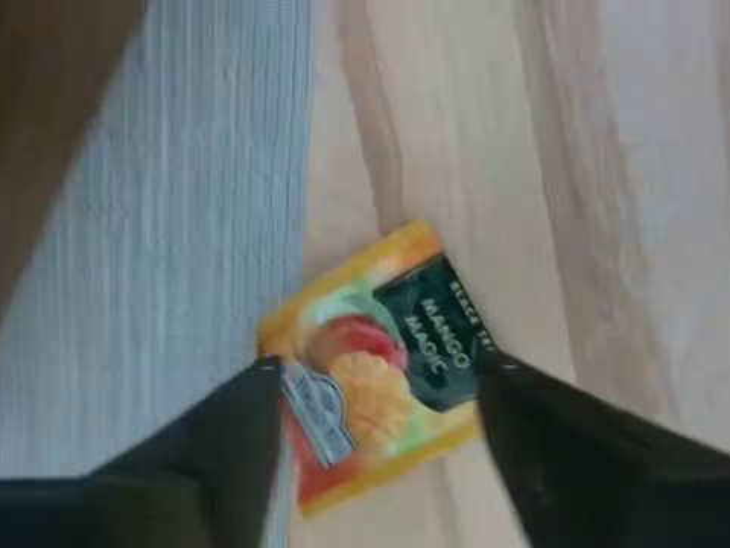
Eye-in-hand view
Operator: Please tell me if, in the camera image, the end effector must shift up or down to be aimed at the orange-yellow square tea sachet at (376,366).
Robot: Down.
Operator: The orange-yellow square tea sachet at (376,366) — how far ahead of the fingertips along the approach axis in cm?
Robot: 2.1 cm.
